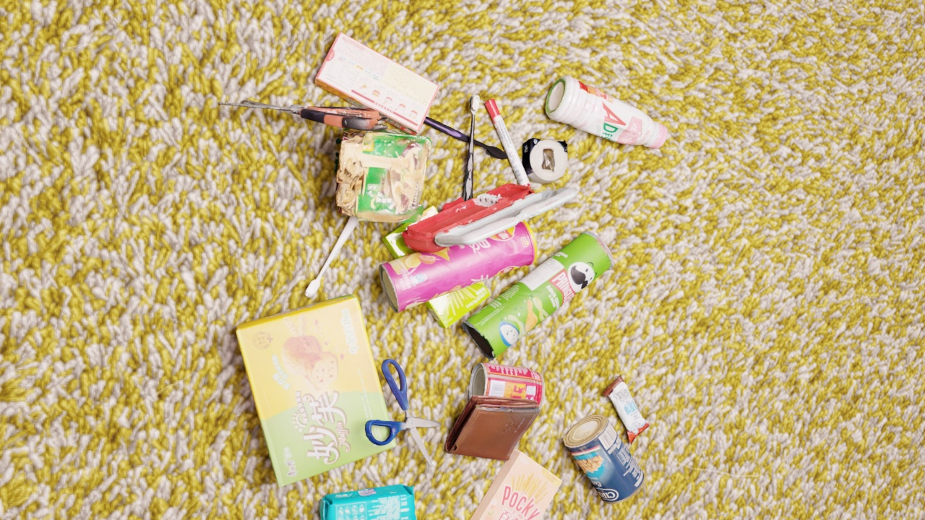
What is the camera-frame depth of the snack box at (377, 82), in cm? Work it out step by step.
Opposite edges: (325, 56), (429, 109)
True size across the line of sight ~ 16.3 cm
Apparent size = sqrt((429 - 325)**2 + (109 - 56)**2) = 117 px
Focal length ~ 660 px
Distance = focal length * true size / apparent size = 660 * 16.3 / 117 = 91.9 cm
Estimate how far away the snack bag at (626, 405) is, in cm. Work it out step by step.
Opposite edges: (611, 383), (639, 433)
True size across the line of sight ~ 9.0 cm
Apparent size = sqrt((639 - 611)**2 + (433 - 383)**2) = 57 px
Distance = focal length * true size / apparent size = 660 * 9.0 / 57 = 104.2 cm
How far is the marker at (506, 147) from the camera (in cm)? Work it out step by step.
Opposite edges: (489, 99), (525, 186)
True size across the line of sight ~ 14.0 cm
Apparent size = sqrt((525 - 489)**2 + (186 - 99)**2) = 94 px
Distance = focal length * true size / apparent size = 660 * 14.0 / 94 = 98.3 cm
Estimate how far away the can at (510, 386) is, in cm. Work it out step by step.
Opposite edges: (469, 382), (544, 386)
True size across the line of sight ~ 10.7 cm
Apparent size = sqrt((544 - 469)**2 + (386 - 382)**2) = 75 px
Distance = focal length * true size / apparent size = 660 * 10.7 / 75 = 94.2 cm
